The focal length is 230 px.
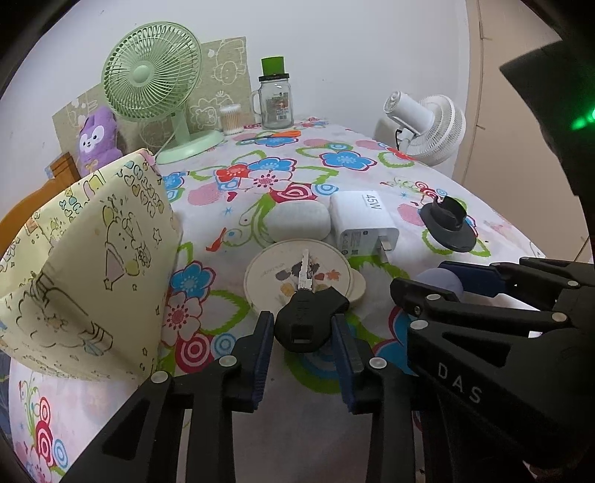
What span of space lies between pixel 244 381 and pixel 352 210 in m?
0.14

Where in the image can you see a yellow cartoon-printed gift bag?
(89, 268)

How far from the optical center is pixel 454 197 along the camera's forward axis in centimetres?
23.2

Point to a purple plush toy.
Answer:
(97, 141)

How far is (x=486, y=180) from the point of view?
83.2cm

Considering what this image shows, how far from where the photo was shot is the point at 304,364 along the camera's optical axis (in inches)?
4.65

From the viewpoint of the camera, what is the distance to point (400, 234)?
18.9 centimetres

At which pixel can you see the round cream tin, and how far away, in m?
(268, 277), 0.153 m

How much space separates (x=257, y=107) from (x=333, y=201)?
0.54 m

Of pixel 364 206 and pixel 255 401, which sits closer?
pixel 255 401

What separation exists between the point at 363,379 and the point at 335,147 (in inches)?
14.69

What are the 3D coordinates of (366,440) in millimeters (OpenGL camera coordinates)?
(34, -90, -84)

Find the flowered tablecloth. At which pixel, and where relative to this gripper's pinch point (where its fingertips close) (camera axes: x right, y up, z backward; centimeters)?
(260,178), offset (-5.0, 13.9, -14.8)

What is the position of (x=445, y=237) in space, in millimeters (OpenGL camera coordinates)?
(133, 20, -178)

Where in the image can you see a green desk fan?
(153,87)

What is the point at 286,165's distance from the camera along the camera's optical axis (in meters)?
0.31

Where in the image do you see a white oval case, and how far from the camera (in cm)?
[299, 222], 17.8 cm

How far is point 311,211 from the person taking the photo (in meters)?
0.18

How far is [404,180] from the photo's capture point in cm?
26.2

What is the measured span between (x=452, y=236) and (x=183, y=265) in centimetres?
24.4

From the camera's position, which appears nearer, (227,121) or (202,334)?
(202,334)

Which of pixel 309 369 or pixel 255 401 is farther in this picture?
pixel 309 369

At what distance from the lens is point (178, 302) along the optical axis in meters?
0.15
